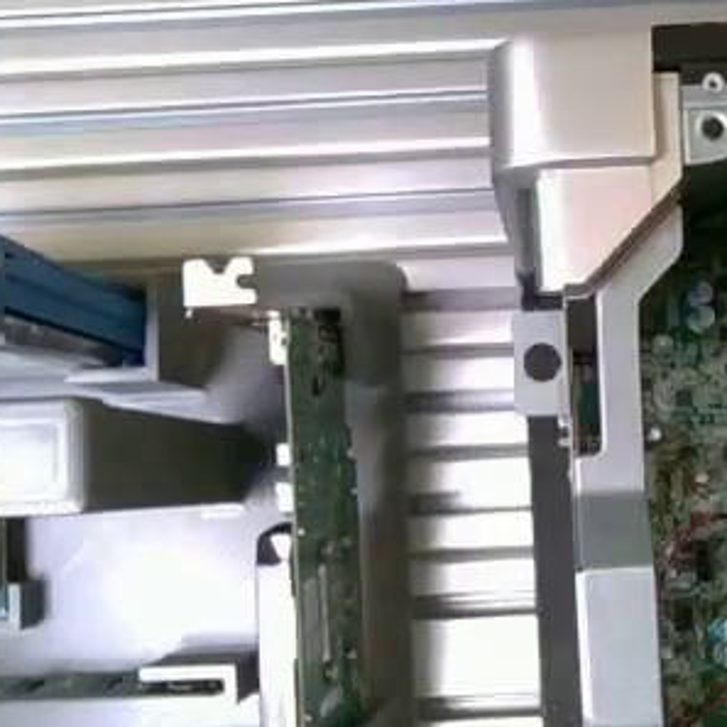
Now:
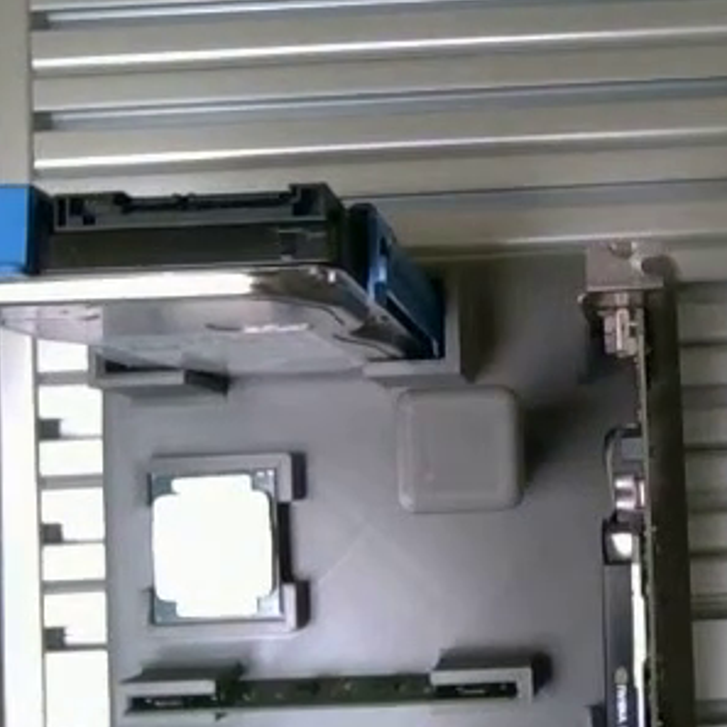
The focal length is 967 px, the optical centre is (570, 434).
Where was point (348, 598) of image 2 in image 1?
[80, 597]
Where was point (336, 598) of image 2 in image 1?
[68, 597]
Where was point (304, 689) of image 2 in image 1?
[26, 685]
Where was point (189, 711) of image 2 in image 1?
out of view
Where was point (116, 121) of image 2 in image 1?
out of view
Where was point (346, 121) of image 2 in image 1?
[87, 135]
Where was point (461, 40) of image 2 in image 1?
[199, 56]
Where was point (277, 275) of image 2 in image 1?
out of view
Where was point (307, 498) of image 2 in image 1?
hidden
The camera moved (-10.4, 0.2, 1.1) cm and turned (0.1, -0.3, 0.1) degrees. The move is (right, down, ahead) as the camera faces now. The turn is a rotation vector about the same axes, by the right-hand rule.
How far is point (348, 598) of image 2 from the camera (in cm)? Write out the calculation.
Same point in image 1: (80, 597)
Lens distortion: small
With the camera's turn undone = (80, 597) rotated by (-0.1, 0.3, -0.1) degrees = (86, 599)
Shift in x = 86 - 348 = -262 px
Pixels from centre = 86 - 570 = -484 px
Depth = (focal length × move right - pixels from centre × move ahead) / shift = (967 × (-10.4) - (-484) × 1.1) / (-262) = (-10056.8 - (-532.4)) / (-262) = -9524.4 / (-262) = 36.4 cm
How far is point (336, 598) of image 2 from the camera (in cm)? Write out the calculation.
Same point in image 1: (68, 597)
Lens distortion: small
With the camera's turn undone = (68, 597) rotated by (-0.1, 0.3, -0.1) degrees = (75, 599)
Shift in x = 75 - 336 = -261 px
Pixels from centre = 75 - 570 = -495 px
Depth = (focal length × move right - pixels from centre × move ahead) / shift = (967 × (-10.4) - (-495) × 1.1) / (-261) = (-10056.8 - (-544.5)) / (-261) = -9512.3 / (-261) = 36.4 cm
